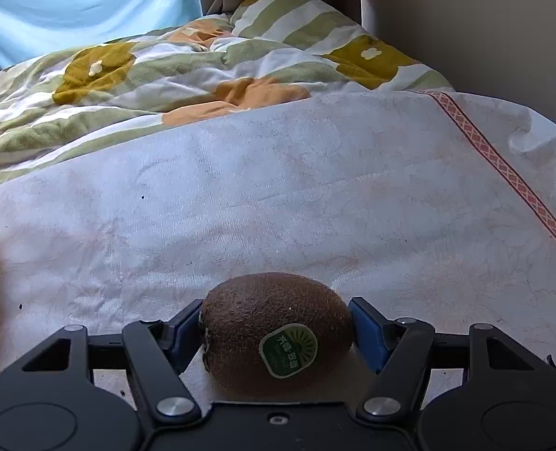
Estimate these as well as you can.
Operator: depth from camera for the point at (123, 84)
Use cm.
Robot: 70.0
Operator: how far away is the point at (263, 260) from the camera in this shot
Use cm.
Robot: 19.0
Operator: Of the point at (13, 242) and the point at (415, 289), which one is farther from the camera?
Robot: point at (13, 242)
Operator: Is the point at (288, 159) nearer the camera than the point at (62, 290) is?
Robot: nope
Operator: Estimate the distance from the camera to the point at (132, 319). Use cm.
Robot: 16.7
